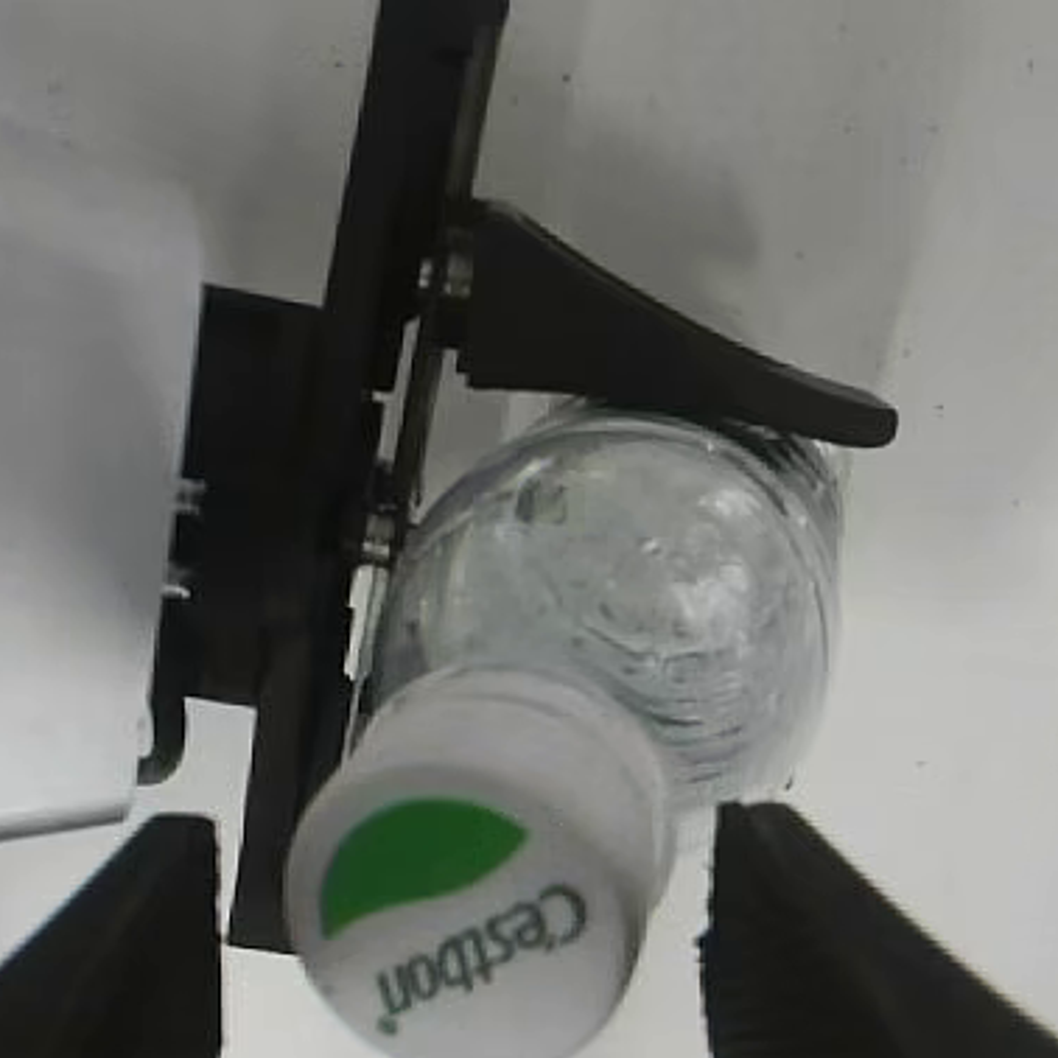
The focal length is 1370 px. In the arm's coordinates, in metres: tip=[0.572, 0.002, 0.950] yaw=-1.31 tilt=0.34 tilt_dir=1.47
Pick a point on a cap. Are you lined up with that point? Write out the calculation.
Cap: at (466, 913)
Spot straight below the gripper: (470, 905)
Gap right in the picture ≈ 0.000 m
Gap up in the picture ≈ -0.001 m
Picture right, in the arm's axes = (cos(yaw), sin(yaw)) = (cos(-1.31), sin(-1.31)) = (0.258, -0.966)
Picture up, in the arm's axes = (-sin(yaw), cos(yaw)) = (0.966, 0.258)
Move = gap right × picture right + gap up × picture up = 0.000 × (0.258, -0.966) + (-0.001) × (0.966, 0.258) = (-0.001, 0.000) m
New position = tip + move = (0.572, 0.002) + (-0.001, 0.000) = (0.571, 0.002) m
Distance to move = √((-0.001)² + 0.000²) = 0.001 m
Lined up (within 0.02 m)? 0.001 < 0.02, so yes
